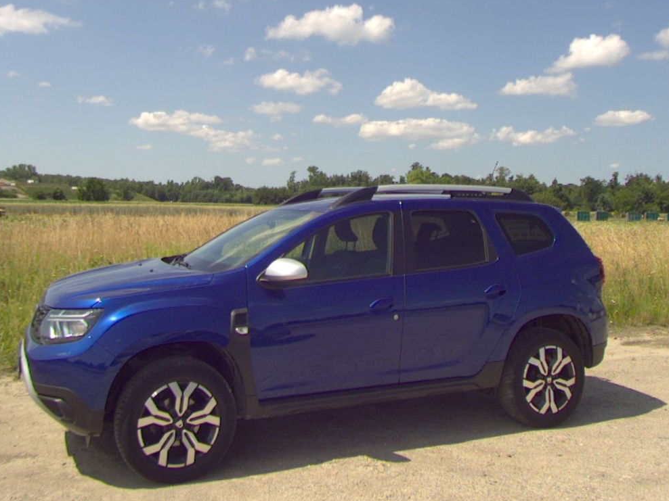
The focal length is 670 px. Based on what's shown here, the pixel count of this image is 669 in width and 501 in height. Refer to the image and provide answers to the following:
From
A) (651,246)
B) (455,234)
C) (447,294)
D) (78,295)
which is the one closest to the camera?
(78,295)

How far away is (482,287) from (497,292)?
0.12 meters

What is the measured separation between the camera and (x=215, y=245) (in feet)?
15.2

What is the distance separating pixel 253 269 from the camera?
4076mm

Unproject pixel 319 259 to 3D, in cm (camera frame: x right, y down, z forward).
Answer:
(-13, 7, 571)

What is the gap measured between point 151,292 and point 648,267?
32.5 feet

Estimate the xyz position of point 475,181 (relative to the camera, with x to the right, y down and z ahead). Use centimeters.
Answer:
(103, -49, 502)

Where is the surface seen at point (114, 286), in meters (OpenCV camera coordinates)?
(-1.29, 0.20, 3.88)

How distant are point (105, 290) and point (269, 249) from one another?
98 centimetres

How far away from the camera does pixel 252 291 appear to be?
402 cm

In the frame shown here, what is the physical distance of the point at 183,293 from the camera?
152 inches

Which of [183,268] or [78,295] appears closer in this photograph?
[78,295]

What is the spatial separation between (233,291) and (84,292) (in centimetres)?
85

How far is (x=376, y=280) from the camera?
435 centimetres

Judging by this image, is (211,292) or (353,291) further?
(353,291)

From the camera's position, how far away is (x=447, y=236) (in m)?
6.28

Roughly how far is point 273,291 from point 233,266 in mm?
299

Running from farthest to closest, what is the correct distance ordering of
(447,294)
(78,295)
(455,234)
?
(455,234), (447,294), (78,295)

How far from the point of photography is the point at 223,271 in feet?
13.1

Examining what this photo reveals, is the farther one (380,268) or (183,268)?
(380,268)

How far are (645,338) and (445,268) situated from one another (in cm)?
519

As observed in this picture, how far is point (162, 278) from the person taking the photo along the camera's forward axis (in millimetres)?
3936

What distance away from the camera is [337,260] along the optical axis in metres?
5.56
